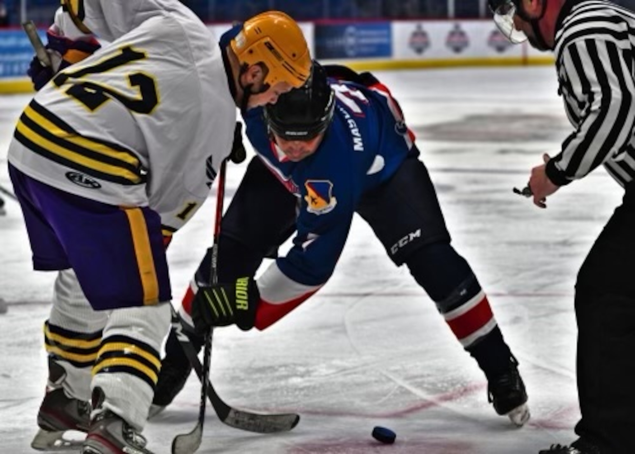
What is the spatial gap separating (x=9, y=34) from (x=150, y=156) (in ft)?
74.9

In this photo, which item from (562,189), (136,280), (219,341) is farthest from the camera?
(562,189)

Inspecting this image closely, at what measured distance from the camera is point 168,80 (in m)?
5.69

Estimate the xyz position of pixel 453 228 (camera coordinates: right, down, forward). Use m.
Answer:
(0.58, 0.01, 12.85)

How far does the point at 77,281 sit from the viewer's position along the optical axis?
6.46 meters

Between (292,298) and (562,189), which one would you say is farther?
(562,189)

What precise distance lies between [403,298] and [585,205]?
13.5 feet

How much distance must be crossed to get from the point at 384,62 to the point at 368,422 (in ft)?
101

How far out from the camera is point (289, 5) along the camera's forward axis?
3625cm

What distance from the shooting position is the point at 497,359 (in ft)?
23.8

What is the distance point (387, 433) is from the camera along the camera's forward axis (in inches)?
267

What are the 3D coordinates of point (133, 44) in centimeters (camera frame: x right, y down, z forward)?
(-35, -35, 580)

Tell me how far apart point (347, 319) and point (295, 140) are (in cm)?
283

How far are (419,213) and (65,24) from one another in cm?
97

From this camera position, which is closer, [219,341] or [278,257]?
[278,257]

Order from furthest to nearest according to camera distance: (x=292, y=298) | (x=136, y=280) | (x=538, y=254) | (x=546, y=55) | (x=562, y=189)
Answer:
1. (x=546, y=55)
2. (x=562, y=189)
3. (x=538, y=254)
4. (x=292, y=298)
5. (x=136, y=280)

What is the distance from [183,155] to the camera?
582 centimetres

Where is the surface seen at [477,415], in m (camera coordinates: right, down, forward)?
(0.39, 0.46, 7.36)

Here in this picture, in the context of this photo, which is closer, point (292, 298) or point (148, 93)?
point (148, 93)

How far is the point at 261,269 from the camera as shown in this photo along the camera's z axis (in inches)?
437

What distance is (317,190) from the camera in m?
6.68

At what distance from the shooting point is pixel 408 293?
10.3 m

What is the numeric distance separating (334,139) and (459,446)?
741mm
